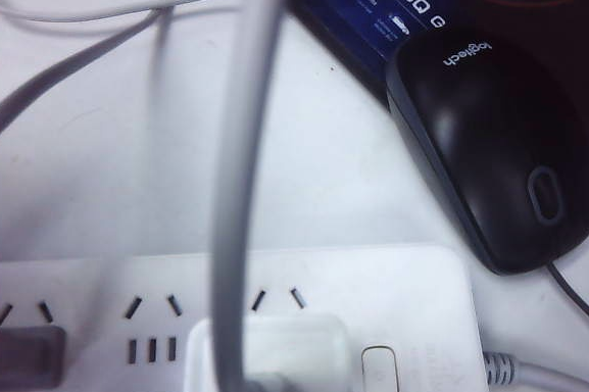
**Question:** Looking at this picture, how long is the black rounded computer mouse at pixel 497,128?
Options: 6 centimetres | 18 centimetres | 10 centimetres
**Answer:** 10 centimetres

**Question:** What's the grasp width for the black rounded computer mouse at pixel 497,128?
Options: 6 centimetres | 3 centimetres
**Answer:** 6 centimetres

